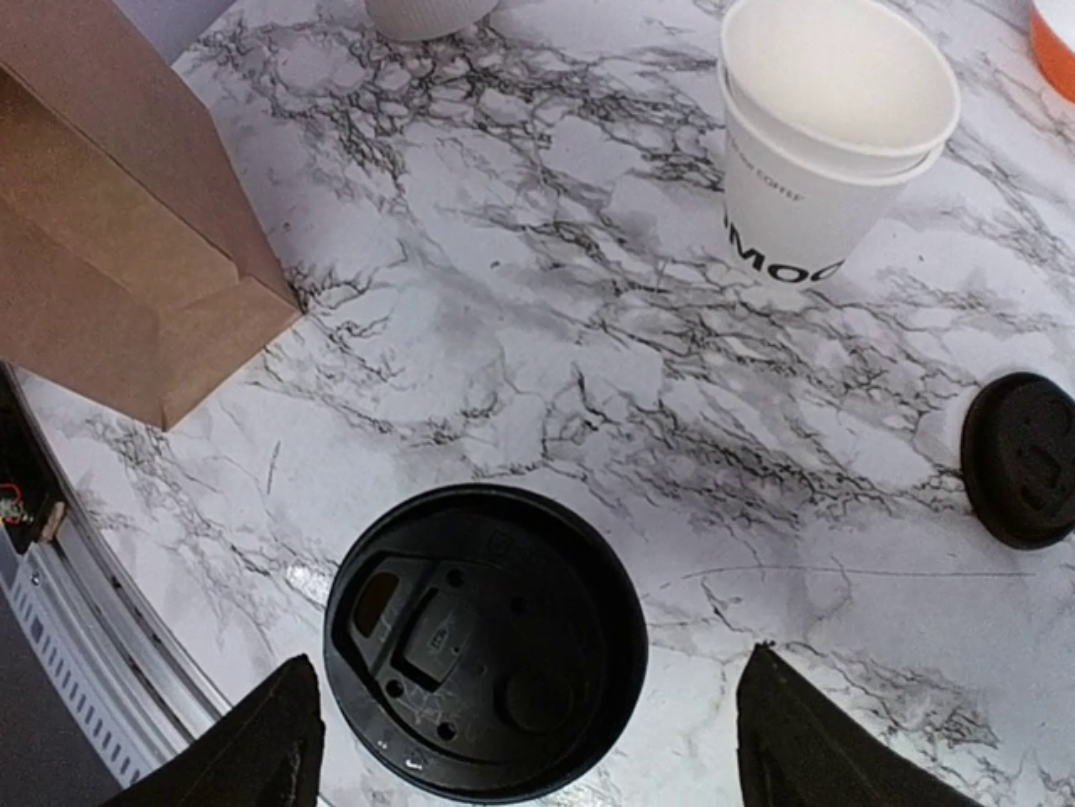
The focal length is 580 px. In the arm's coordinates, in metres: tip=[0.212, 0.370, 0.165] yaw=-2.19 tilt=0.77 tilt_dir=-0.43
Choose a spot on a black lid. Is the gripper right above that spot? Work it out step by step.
Black lid: at (487, 646)
Going straight down, the gripper lands at: (556, 663)
Offset right in the picture ≈ -0.017 m
Offset up in the picture ≈ 0.004 m
Picture right, in the arm's axes = (cos(yaw), sin(yaw)) = (cos(-2.19), sin(-2.19)) = (-0.580, -0.814)
Picture up, in the arm's axes = (-sin(yaw), cos(yaw)) = (0.814, -0.580)
Move = offset right × picture right + offset up × picture up = -0.017 × (-0.580, -0.814) + 0.004 × (0.814, -0.580) = (0.013, 0.012) m
New position = tip + move = (0.212, 0.370) + (0.013, 0.012) = (0.225, 0.382) m
Length of the move = √(0.013² + 0.012²) = 0.018 m
Lined up (within 0.02 m)? 0.018 < 0.02, so yes
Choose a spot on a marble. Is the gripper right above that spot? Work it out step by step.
Marble: at (487, 202)
Going straight down, the gripper lands at: (556, 663)
Offset right in the picture ≈ -0.048 m
Offset up in the picture ≈ 0.217 m
Picture right, in the arm's axes = (cos(yaw), sin(yaw)) = (cos(-2.19), sin(-2.19)) = (-0.580, -0.814)
Picture up, in the arm's axes = (-sin(yaw), cos(yaw)) = (0.814, -0.580)
Move = offset right × picture right + offset up × picture up = -0.048 × (-0.580, -0.814) + 0.217 × (0.814, -0.580) = (0.204, -0.087) m
New position = tip + move = (0.212, 0.370) + (0.204, -0.087) = (0.416, 0.283) m
Length of the move = √(0.204² + (-0.087)²) = 0.222 m
Lined up (within 0.02 m)? 0.222 ≥ 0.02, so no
